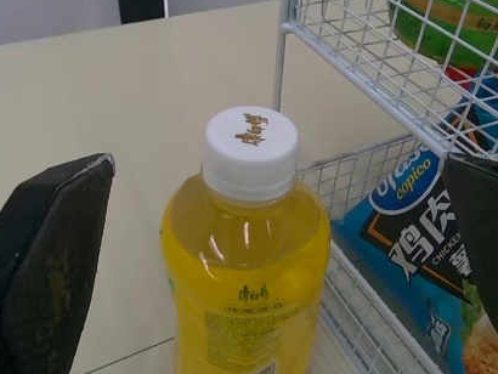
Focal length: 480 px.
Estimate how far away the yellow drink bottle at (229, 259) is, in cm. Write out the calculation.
Physical span ~ 5.8 cm
Edges: (164, 259), (328, 259)
Span in the image = 328 - 164 = 164 px
Depth = focal length * physical span / span in the image = 480 * 5.8 / 164 = 17.0 cm
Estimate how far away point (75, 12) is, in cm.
68.4
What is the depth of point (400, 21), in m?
0.20
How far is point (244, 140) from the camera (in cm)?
14.9
